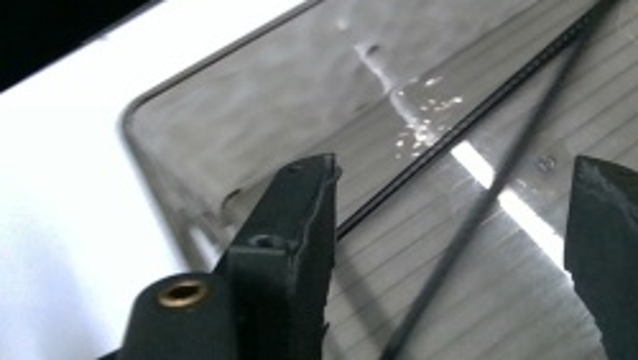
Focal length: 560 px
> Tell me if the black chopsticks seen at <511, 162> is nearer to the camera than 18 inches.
Yep.
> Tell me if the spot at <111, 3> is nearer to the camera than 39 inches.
Yep.
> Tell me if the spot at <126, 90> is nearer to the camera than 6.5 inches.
Nope.
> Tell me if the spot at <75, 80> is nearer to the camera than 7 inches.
Nope.
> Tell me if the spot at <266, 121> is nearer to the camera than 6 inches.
Nope.
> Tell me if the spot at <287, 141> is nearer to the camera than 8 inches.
Nope.
